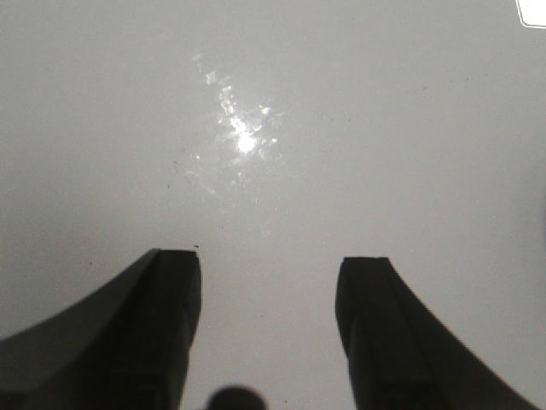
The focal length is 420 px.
[request] Depth to the spot at (288, 395), please. Use cm. No need to be exact. Return JSON.
[reply] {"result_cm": 26}
[request] Tell me the distance between the spot at (214, 44) and the spot at (246, 313). Use cm. No need to be exact. Return JSON.
[reply] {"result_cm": 23}
[request] Report the depth value at the spot at (304, 345). Use cm. No need to be exact. Return JSON.
[reply] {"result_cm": 28}
[request] Tell me the distance from the camera to the spot at (141, 213). Use cm. No need to be exact. Return JSON.
[reply] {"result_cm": 31}
[request] Depth estimate for the spot at (246, 313), please. Use cm. No need to be exact. Return JSON.
[reply] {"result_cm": 28}
[request] What depth does the camera see the spot at (87, 226) at? Use cm. No need to be exact. Return JSON.
[reply] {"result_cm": 30}
